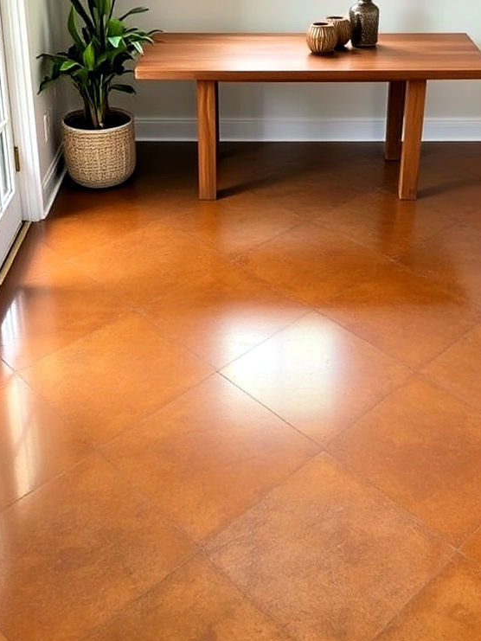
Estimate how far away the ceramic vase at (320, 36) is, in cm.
415.2
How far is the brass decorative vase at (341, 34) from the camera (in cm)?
424.6
